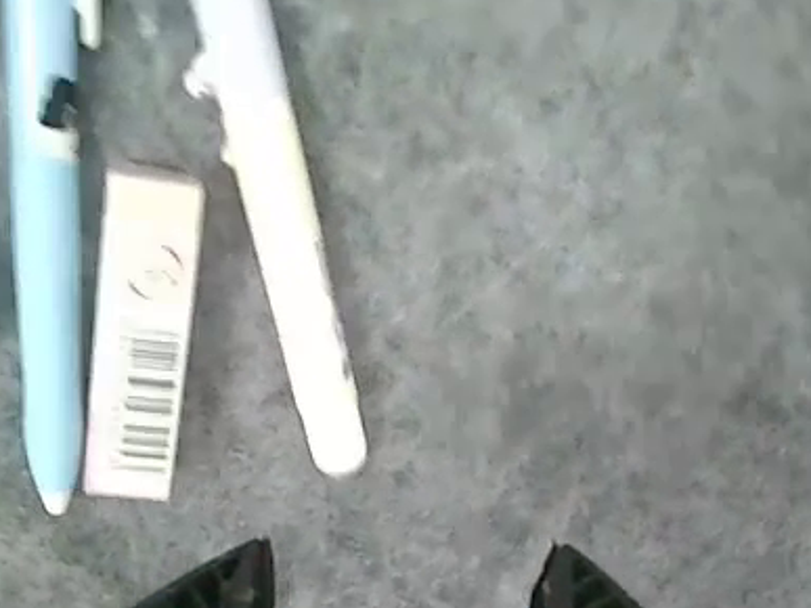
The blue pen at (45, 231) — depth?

Depth: 0.166 m.

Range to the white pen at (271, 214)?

Around 0.168 m.

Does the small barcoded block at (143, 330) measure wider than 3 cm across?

Nope.

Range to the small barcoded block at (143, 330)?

0.168 m or so.

